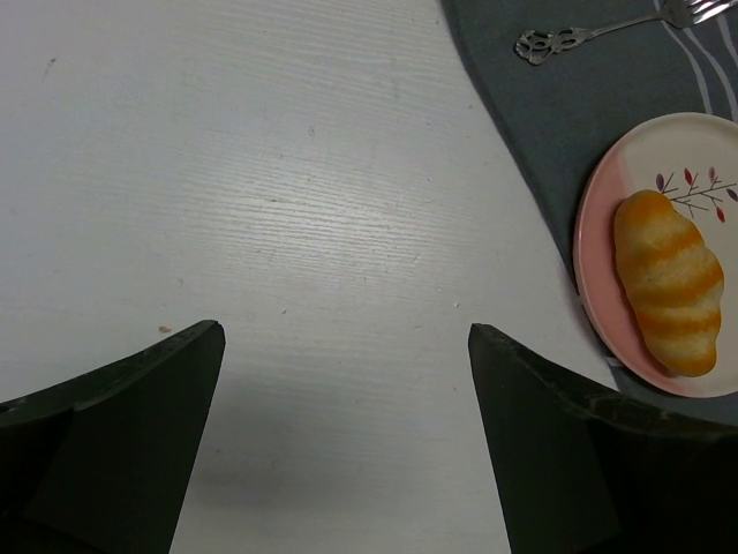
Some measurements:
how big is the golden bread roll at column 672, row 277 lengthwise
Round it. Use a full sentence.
At its longest, the golden bread roll at column 672, row 277 measures roughly 0.13 metres.
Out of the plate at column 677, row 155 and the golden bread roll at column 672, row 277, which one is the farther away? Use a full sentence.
Comparing the golden bread roll at column 672, row 277 and the plate at column 677, row 155, the more distant object is the plate.
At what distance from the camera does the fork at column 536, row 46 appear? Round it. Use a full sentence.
From the lens, the fork at column 536, row 46 is about 0.32 metres away.
